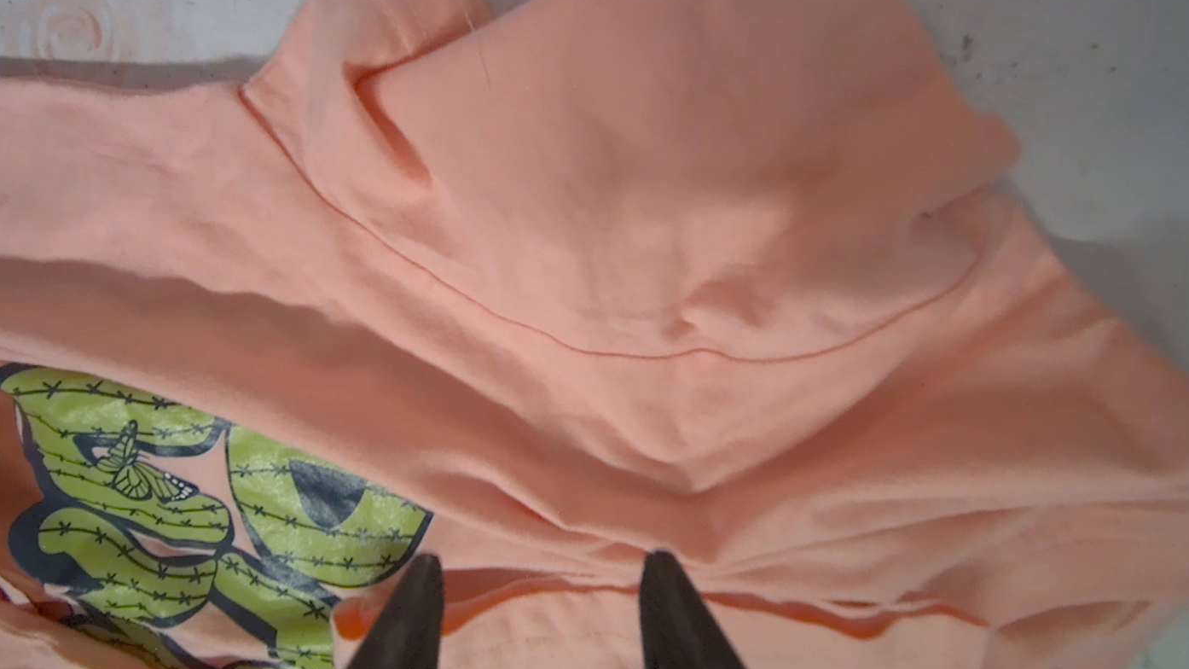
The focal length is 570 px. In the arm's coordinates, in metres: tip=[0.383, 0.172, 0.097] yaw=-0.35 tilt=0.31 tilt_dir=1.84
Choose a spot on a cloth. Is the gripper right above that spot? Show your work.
Cloth: pixel (625, 213)
Spot straight below the gripper: (586, 375)
Gap right in the image ≈ 0.010 m
Gap up in the image ≈ 0.046 m
Image right, in the arm's axes = (cos(yaw), sin(yaw)) = (cos(-0.35), sin(-0.35)) = (0.939, -0.343)
Image up, in the arm's axes = (-sin(yaw), cos(yaw)) = (0.343, 0.939)
Move = gap right · image right + gap up · image up = 0.010 · (0.939, -0.343) + 0.046 · (0.343, 0.939) = (0.025, 0.040) m
New position = tip + move = (0.383, 0.172) + (0.025, 0.040) = (0.408, 0.212) m
Distance to move = √(0.025² + 0.040²) = 0.047 m
Lined up (within 0.02 m)? 0.047 ≥ 0.02, so no
